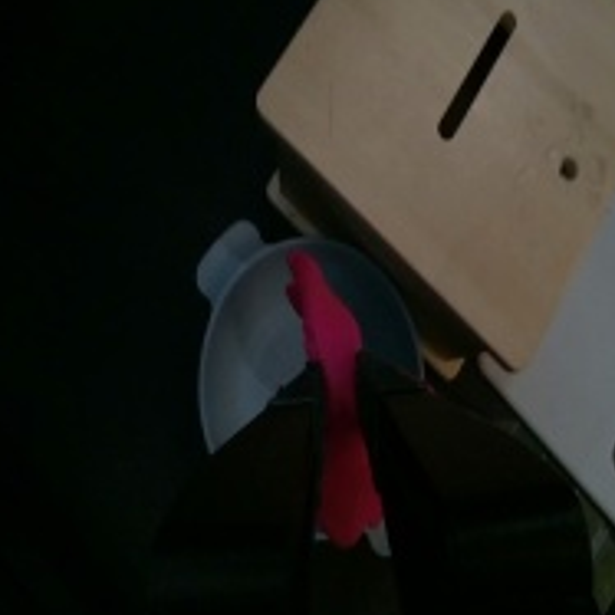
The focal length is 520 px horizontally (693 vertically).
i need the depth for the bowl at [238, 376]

Estimated at 30 cm.

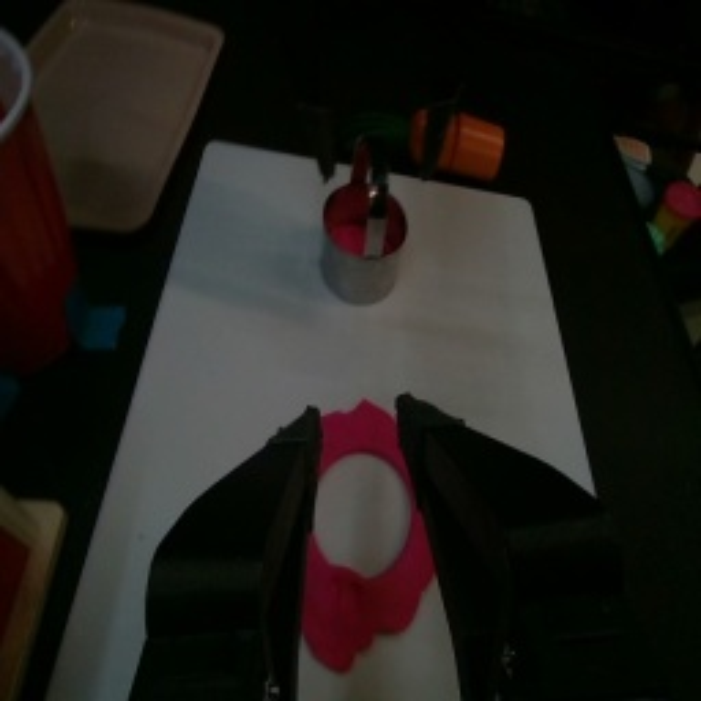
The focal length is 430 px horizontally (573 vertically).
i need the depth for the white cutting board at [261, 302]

Estimated at 27 cm.

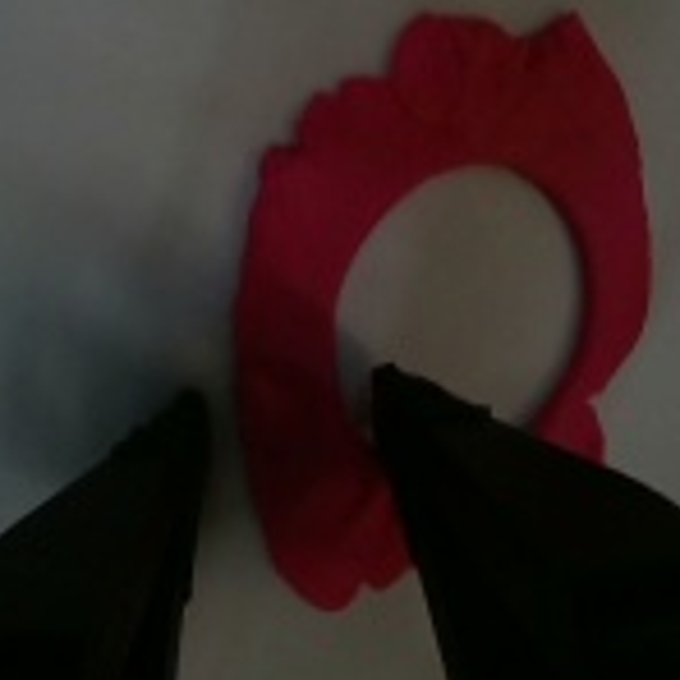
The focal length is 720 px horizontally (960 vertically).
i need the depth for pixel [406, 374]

Estimated at 14 cm.

